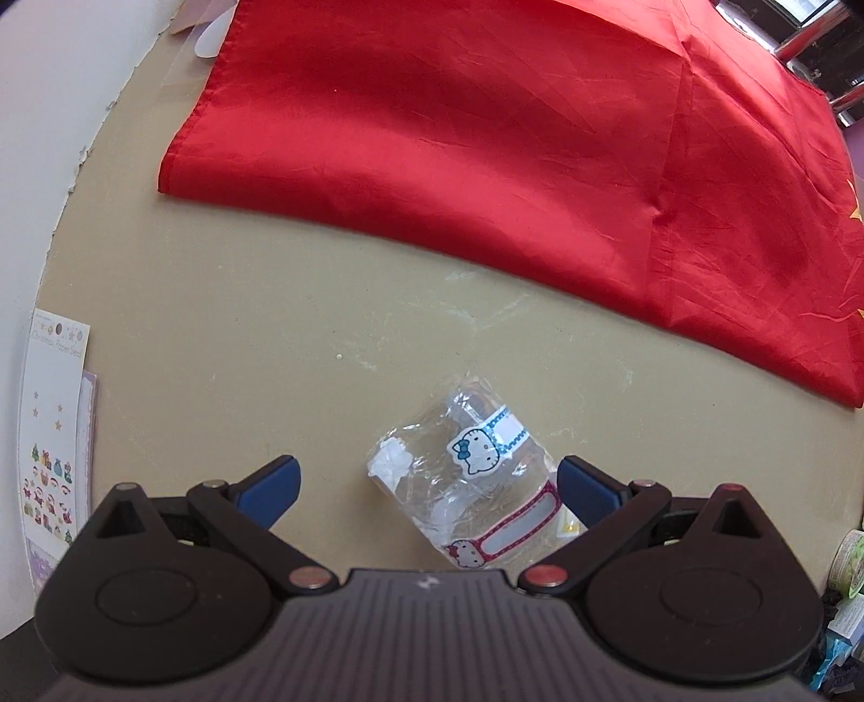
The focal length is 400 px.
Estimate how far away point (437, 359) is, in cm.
21.2
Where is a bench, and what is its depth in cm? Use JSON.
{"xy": [243, 346], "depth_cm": 20.5}
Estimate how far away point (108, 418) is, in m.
0.195
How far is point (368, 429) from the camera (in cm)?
20.8
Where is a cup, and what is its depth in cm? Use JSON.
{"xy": [470, 481], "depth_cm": 14.8}
